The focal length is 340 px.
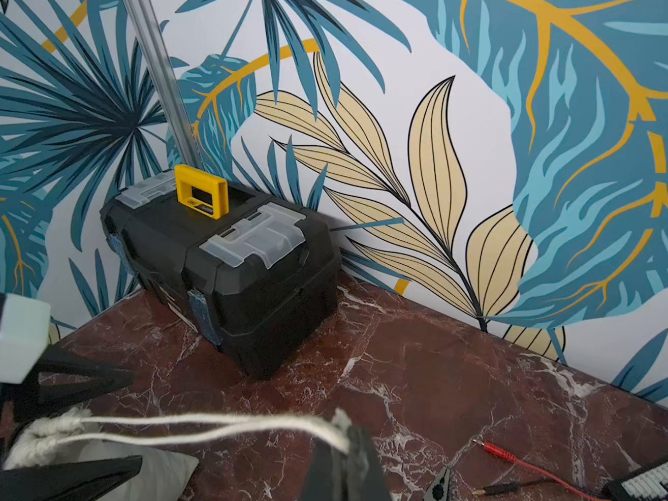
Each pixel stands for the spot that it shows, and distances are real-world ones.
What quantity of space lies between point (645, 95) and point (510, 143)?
0.12 meters

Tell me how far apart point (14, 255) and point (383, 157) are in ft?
2.09

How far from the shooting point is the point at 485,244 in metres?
0.47

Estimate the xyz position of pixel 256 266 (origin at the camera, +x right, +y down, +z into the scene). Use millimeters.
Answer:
(-94, 18, 424)

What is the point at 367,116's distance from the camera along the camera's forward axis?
0.49 meters

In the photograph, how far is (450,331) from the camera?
538 mm

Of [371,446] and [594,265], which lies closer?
[371,446]

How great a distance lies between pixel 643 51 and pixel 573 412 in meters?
0.38

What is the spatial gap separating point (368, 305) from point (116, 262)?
1.771 ft

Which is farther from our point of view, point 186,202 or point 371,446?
point 186,202

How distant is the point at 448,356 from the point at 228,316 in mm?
317

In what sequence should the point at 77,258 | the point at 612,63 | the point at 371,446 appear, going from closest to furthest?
the point at 371,446 < the point at 612,63 < the point at 77,258

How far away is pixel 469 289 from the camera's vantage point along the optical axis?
526 millimetres

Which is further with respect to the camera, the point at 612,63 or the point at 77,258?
the point at 77,258

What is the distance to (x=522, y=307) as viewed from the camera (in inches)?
19.10

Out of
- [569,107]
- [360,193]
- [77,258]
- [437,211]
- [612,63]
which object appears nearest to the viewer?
[612,63]

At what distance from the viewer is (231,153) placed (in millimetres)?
714

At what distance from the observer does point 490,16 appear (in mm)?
348

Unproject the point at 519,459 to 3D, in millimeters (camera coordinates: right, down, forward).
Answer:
(215, 224, 390)

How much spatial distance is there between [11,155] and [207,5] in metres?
0.38

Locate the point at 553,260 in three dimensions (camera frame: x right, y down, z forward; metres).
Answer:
(0.280, 0.012, 0.429)

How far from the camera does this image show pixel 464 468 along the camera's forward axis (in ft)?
1.28

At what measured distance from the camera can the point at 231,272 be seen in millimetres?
418
